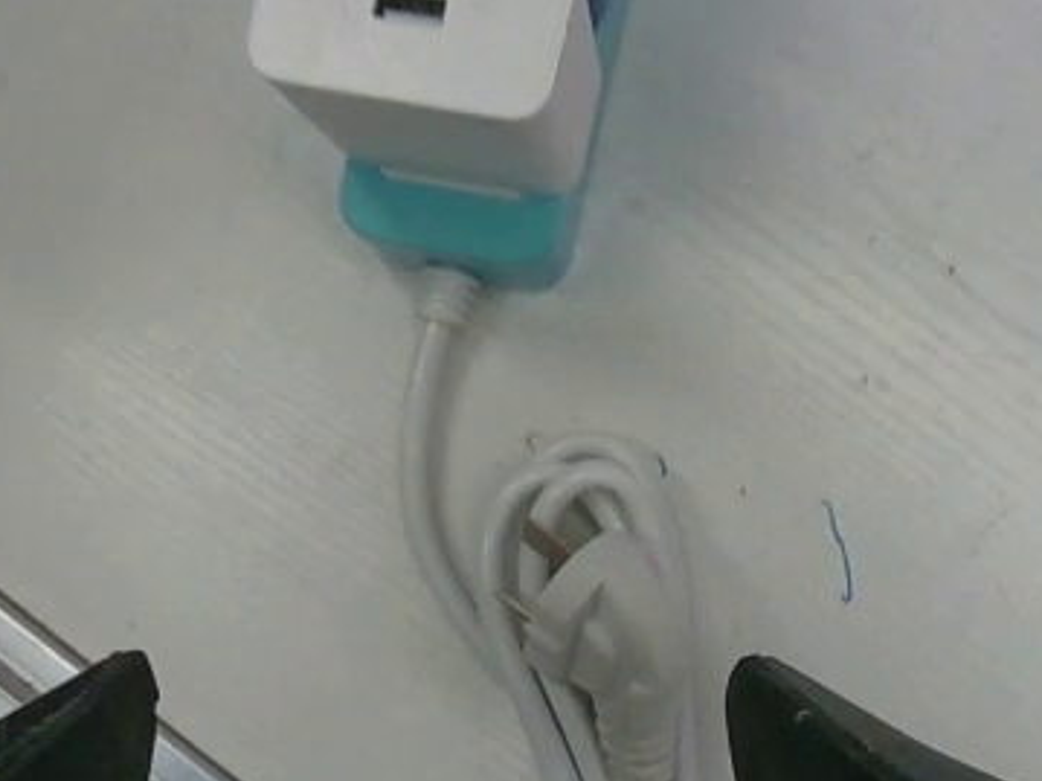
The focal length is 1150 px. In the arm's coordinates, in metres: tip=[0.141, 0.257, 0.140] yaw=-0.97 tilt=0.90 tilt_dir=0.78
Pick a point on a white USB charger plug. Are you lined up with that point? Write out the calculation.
White USB charger plug: at (431, 36)
Spot straight below the gripper: (542, 638)
Offset right in the image ≈ -0.011 m
Offset up in the image ≈ 0.103 m
Image right, in the arm's axes = (cos(yaw), sin(yaw)) = (cos(-0.97), sin(-0.97)) = (0.565, -0.825)
Image up, in the arm's axes = (-sin(yaw), cos(yaw)) = (0.825, 0.565)
Move = offset right * image right + offset up * image up = -0.011 * (0.565, -0.825) + 0.103 * (0.825, 0.565) = (0.079, 0.067) m
Target = tip + move = (0.141, 0.257) + (0.079, 0.067) = (0.220, 0.324) m
Distance to move = sqrt(0.079^2 + 0.067^2) = 0.104 m
Lined up (within 0.02 m)? 0.104 >= 0.02, so no
